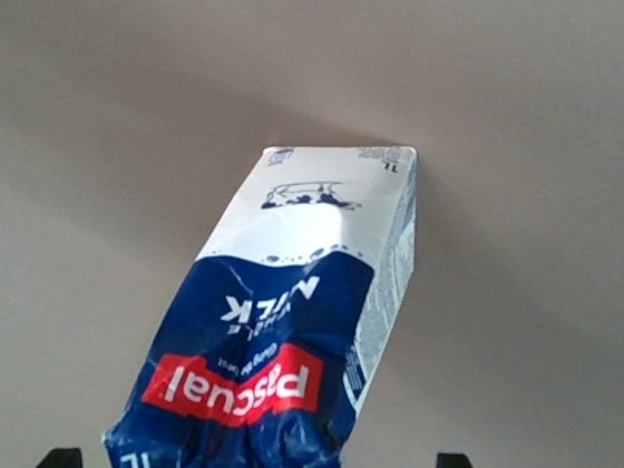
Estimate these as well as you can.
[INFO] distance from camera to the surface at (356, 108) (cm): 27.6
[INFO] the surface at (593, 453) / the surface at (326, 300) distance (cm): 26.6
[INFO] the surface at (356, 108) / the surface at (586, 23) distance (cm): 10.0
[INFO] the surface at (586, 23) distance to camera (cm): 24.0
